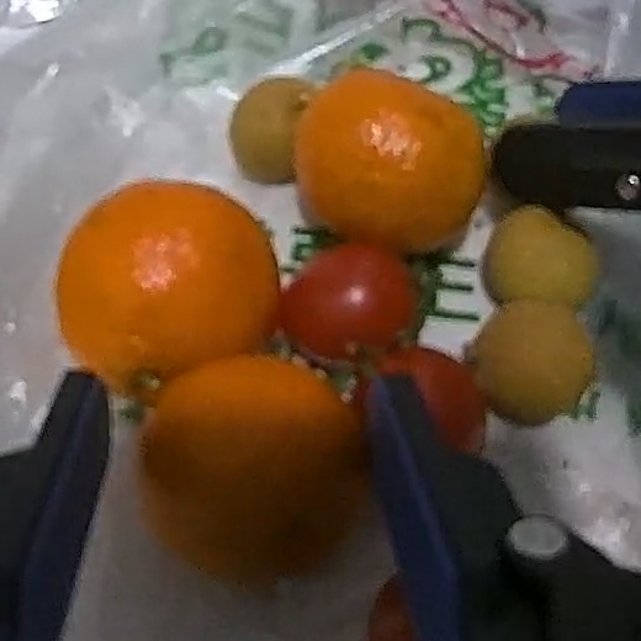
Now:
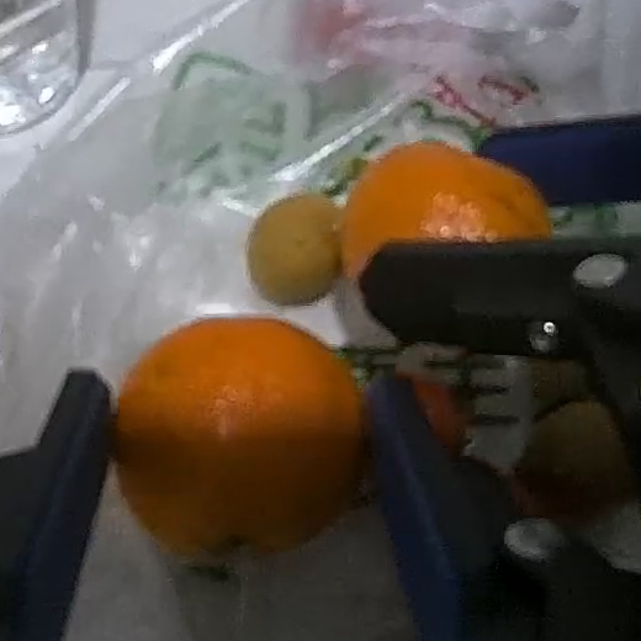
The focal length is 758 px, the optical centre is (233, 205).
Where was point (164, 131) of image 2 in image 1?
[168, 18]
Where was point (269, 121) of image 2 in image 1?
[274, 22]
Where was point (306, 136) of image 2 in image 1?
[309, 39]
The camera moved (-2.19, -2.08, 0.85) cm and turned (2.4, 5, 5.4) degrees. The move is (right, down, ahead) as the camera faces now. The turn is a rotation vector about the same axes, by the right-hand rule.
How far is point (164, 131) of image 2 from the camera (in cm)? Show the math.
Match in image 1: (168, 18)
Lens distortion: small
With the camera's turn undone = (168, 18) rotated by (-2.4, -5, -5.4) degrees = (86, 59)
Parallax in x = 86 - 164 = -78 px
Pixels from centre = 86 - 233 = -147 px
Depth = (focal length * move right - pixels from centre * move ahead) / parallax = (758 * (-2.19) - (-147) * 0.85) / (-78) = (-1660.02 - (-124.95)) / (-78) = -1535.07 / (-78) = 19.7 cm
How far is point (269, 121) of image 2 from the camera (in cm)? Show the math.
Match in image 1: (274, 22)
Lens distortion: small
With the camera's turn undone = (274, 22) rotated by (-2.4, -5, -5.4) degrees = (192, 55)
Parallax in x = 192 - 269 = -77 px
Pixels from centre = 192 - 233 = -41 px
Depth = (focal length * move right - pixels from centre * move ahead) / parallax = (758 * (-2.19) - (-41) * 0.85) / (-77) = (-1660.02 - (-34.85)) / (-77) = -1625.17 / (-77) = 21.1 cm
